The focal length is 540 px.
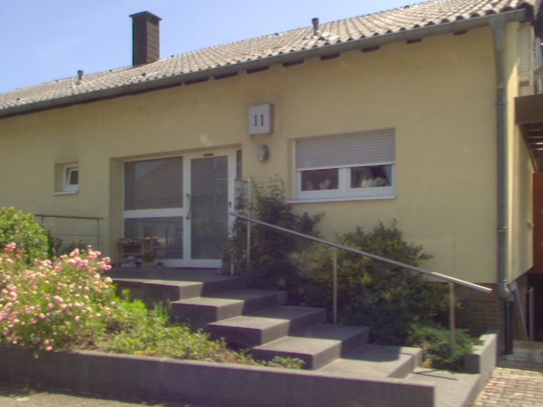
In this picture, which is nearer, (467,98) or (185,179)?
(467,98)

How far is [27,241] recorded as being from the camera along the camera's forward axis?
779 centimetres

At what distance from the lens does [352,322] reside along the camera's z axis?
6403 millimetres

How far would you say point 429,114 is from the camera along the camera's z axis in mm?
7547

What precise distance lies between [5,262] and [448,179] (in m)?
5.94

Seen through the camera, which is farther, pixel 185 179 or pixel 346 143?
pixel 185 179

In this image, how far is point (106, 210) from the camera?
10332mm

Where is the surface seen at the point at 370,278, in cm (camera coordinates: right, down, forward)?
(127, 92, 691)

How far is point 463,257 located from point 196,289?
356 cm

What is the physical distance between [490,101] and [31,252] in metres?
6.63

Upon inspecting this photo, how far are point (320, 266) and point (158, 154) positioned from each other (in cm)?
414

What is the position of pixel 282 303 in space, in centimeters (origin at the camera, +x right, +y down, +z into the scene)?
(14, 125, 698)

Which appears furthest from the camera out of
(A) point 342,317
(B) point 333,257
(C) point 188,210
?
(C) point 188,210

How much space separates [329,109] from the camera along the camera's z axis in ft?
27.0

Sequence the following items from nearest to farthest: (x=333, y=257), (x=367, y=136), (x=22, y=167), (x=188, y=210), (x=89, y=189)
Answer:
(x=333, y=257)
(x=367, y=136)
(x=188, y=210)
(x=89, y=189)
(x=22, y=167)

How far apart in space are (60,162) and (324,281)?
6.36 m

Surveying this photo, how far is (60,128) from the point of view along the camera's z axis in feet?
36.3

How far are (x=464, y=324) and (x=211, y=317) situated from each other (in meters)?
3.59

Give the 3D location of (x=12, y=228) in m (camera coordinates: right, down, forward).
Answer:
(-3.78, 0.36, 7.85)

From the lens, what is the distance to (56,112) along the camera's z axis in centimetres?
1115

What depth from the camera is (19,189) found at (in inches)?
455

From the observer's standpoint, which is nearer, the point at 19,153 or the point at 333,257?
the point at 333,257

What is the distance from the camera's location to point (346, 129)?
8097mm
